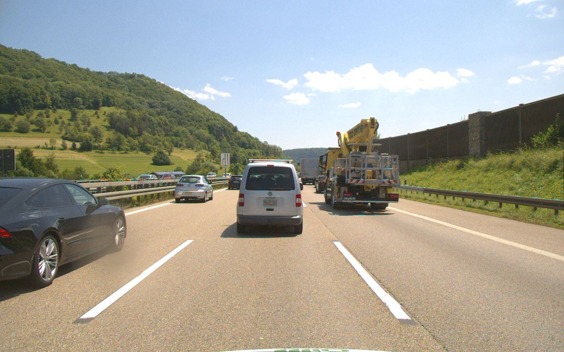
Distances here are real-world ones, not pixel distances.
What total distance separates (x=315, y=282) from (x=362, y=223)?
8.56 metres

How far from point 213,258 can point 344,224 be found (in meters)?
6.78

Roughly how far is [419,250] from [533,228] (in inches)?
234

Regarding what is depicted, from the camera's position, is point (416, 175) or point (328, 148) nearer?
point (328, 148)

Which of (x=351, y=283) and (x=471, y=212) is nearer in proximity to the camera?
(x=351, y=283)

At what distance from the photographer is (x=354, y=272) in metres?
7.50

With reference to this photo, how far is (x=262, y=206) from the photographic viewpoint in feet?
38.0

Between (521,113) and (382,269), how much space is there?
1067 inches

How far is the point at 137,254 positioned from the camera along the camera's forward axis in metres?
8.94

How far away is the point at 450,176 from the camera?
35249mm

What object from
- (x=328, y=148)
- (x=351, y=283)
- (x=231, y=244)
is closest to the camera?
(x=351, y=283)

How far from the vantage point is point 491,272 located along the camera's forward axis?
7491mm

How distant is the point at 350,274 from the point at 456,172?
30.8m

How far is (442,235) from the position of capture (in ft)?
39.9

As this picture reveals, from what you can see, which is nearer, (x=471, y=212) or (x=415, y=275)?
(x=415, y=275)

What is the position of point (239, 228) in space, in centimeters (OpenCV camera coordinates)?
(-120, 135, 1200)

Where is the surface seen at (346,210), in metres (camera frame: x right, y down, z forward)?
(2.58, 1.53, 20.34)

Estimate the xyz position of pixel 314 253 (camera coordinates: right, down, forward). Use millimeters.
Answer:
(541, 1482, 9173)

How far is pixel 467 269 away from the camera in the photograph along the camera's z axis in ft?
25.2

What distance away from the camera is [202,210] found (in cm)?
2000

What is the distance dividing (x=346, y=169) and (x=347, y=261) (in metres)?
12.1

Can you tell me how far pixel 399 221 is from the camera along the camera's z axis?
15.9 metres

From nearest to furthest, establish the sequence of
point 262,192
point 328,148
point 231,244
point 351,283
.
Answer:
point 351,283
point 231,244
point 262,192
point 328,148
